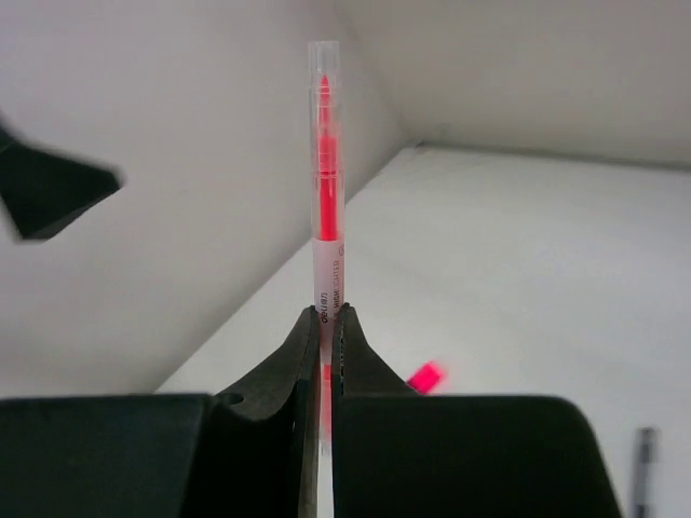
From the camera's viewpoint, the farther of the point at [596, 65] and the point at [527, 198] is the point at [527, 198].
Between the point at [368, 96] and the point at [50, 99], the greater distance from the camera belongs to the point at [368, 96].
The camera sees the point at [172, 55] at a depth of 0.644 m.
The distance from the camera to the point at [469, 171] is 0.705 m.
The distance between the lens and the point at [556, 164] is 0.609 m.
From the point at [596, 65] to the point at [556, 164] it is 0.148 m.
